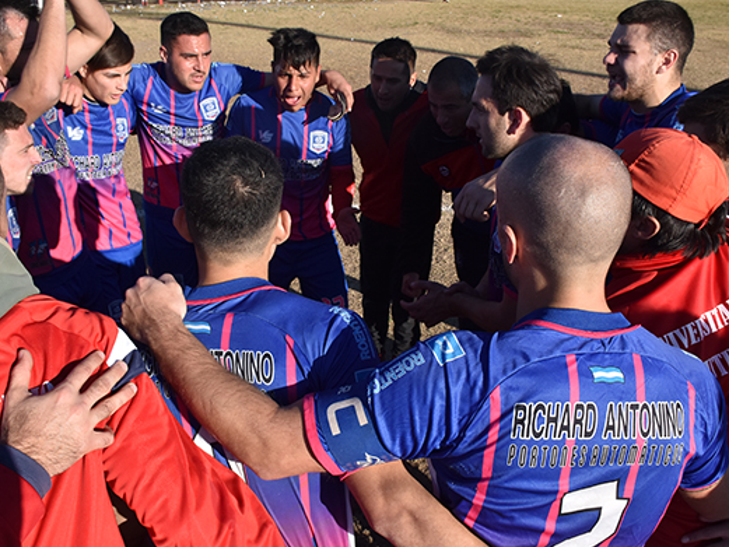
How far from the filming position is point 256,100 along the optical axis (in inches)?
196

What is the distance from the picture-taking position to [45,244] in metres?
3.92

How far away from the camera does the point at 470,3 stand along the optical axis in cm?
3108

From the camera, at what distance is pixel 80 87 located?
4392mm

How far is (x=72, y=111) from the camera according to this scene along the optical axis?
4407 mm

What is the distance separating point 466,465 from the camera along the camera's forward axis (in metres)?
1.69

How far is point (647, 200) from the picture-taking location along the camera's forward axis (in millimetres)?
2137

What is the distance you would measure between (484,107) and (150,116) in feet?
9.25

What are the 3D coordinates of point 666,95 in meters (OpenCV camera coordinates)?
(2.15, -1.26, 4.51)

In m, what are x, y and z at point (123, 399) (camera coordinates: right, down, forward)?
(-0.65, 0.34, 1.61)

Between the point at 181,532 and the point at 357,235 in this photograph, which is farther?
the point at 357,235

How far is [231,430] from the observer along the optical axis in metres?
1.73

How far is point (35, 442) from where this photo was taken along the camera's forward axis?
1.43 metres

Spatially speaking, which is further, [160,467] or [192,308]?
[192,308]

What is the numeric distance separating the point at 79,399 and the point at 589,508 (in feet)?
4.63

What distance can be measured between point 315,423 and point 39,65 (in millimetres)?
2613

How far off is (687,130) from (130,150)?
352 inches

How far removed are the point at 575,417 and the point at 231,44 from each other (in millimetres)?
19513

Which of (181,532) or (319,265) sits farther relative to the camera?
(319,265)

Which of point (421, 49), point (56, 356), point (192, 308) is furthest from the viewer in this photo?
point (421, 49)

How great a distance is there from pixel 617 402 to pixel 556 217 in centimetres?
53

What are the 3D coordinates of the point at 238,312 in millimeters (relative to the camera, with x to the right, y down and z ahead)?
(-439, 136, 2101)

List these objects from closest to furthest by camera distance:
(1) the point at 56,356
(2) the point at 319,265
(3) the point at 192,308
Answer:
1. (1) the point at 56,356
2. (3) the point at 192,308
3. (2) the point at 319,265
